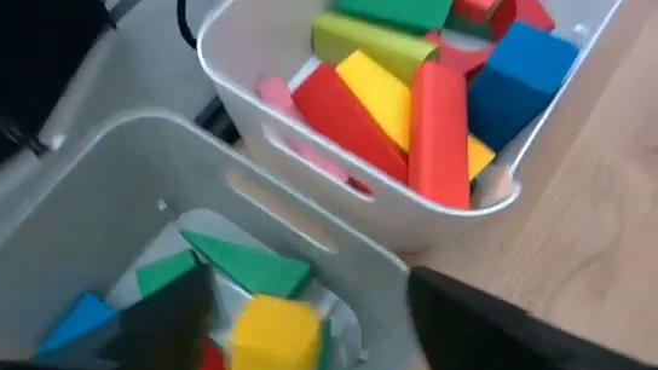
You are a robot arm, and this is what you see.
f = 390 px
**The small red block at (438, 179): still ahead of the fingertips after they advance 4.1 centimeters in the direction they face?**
Yes.

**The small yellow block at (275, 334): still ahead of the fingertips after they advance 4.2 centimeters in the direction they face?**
No.

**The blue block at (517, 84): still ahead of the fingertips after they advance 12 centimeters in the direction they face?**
No.

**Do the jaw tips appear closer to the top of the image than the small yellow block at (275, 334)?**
Yes.

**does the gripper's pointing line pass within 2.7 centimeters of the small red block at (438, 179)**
No.

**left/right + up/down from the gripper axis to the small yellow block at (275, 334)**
Left 1.0 centimeters; down 2.7 centimeters.

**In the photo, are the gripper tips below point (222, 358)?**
No.

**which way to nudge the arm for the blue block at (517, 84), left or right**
right

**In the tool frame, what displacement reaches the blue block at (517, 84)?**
Right 9.3 centimeters; up 5.4 centimeters; forward 7.9 centimeters.

